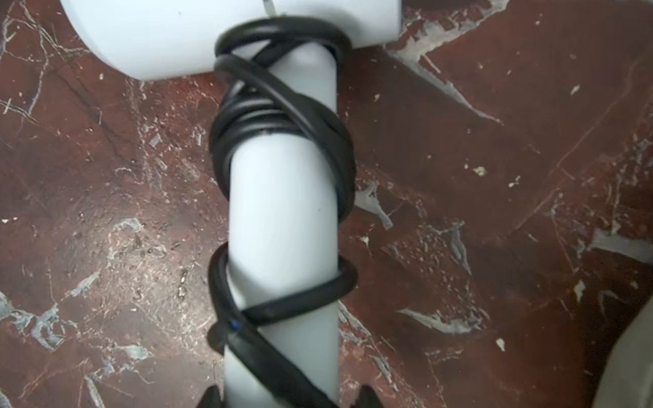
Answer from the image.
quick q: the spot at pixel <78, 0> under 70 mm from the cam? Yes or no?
No.
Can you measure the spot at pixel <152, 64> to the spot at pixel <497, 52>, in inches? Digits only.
5.9
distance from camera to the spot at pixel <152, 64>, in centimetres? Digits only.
12.2
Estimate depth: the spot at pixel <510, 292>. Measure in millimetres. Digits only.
168
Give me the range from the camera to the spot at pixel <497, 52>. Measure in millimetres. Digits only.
167
